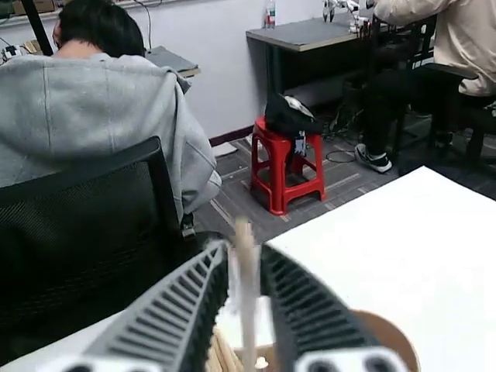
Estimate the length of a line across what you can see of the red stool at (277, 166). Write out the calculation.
Actual span ≈ 36.4 cm
Endpoints: (252, 166), (322, 166)
Span in the image = 322 − 252 = 70 px
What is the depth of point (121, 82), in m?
0.646
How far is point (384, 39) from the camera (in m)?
1.870
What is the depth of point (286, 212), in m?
1.774
